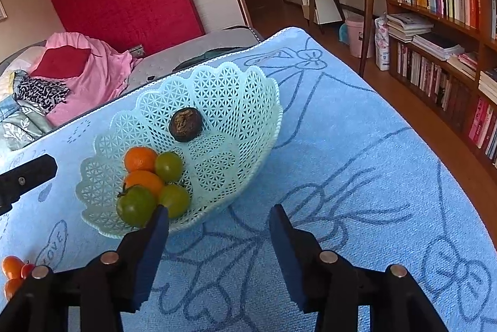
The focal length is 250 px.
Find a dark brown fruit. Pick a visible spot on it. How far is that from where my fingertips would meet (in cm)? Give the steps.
Where the fingertips would meet: at (218, 217), depth ≈ 12.9 cm
Dark brown fruit: at (184, 124), depth ≈ 27.4 cm
Ahead = object depth - fingertip depth = 27.4 - 12.9 = 14.5 cm
Right of the fingertips ≈ -3.7 cm
Down from the fingertips ≈ -6.4 cm
Total distance = √(ahead² + right² + down²) = √(14.5² + (-3.7)² + (-6.4)²) = 16.3 cm
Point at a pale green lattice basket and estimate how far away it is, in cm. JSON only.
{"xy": [239, 111], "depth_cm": 26.4}
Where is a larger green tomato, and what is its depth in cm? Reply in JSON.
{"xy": [136, 205], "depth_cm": 18.4}
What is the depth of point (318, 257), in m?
0.07
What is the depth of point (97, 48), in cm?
185.3
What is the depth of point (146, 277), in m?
0.08
